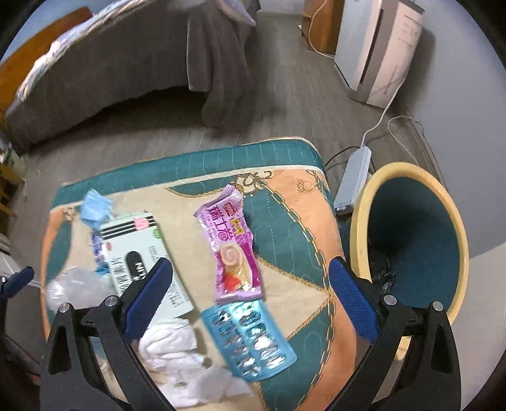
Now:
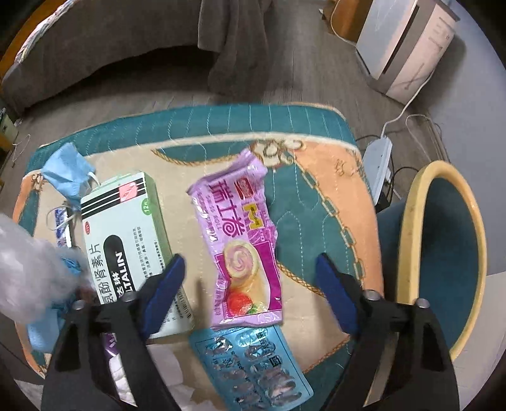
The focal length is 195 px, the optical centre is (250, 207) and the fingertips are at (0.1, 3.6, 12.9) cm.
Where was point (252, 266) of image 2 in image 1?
[239, 259]
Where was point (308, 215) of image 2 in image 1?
[277, 223]
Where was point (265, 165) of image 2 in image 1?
[244, 192]
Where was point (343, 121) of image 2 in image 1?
[308, 146]
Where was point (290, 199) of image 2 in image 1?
[264, 213]
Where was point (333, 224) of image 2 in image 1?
[296, 227]
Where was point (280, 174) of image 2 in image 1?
[255, 197]
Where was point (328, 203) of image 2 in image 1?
[292, 213]
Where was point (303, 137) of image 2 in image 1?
[271, 167]
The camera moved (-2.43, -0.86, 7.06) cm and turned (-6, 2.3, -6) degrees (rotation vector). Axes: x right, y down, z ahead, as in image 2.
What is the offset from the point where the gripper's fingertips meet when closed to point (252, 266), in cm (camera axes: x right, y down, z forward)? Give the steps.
In image 1: (239, 259)
Lens distortion: small
With the camera's turn undone = (239, 259) rotated by (6, -2.3, 6) degrees = (227, 236)
Shift in y = 236 - 266 = -30 px
Pixels from centre = 236 - 207 = 29 px
Depth = (focal length × move down - pixels from centre × move ahead) / shift = (195 × (-0.86) - 29 × 7.06) / (-30) = (-167.7 - 204.74) / (-30) = -372.44 / (-30) = 12.4 cm
Right of the camera ≈ 0.1 cm
Down from the camera ≈ 3.9 cm
From the fingertips = (right, down, depth) - fingertips = (0.1, 3.9, 12.4) - (0.1, 3.6, 12.9) = (0.0, 0.3, -0.5) cm
Would closing now pinch that exact spot? yes
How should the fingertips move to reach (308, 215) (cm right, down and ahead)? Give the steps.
In image 1: (277, 223)
Lens distortion: small
With the camera's turn undone = (277, 223) rotated by (6, -2.3, 6) degrees = (268, 205)
Shift in x = 268 - 308 = -40 px
Pixels from centre = 268 - 250 = 18 px
Depth = (focal length × move right - pixels from centre × move ahead) / shift = (195 × (-2.43) - 18 × 7.06) / (-40) = (-473.85 - 127.08) / (-40) = -600.93 / (-40) = 15.0 cm
Right of the camera ≈ 4.6 cm
Down from the camera ≈ 0.7 cm
From the fingertips = (right, down, depth) - fingertips = (4.6, 0.7, 15.0) - (0.1, 3.6, 12.9) = (4.5, -2.9, 2.1) cm
Would closing now pinch that exact spot? no
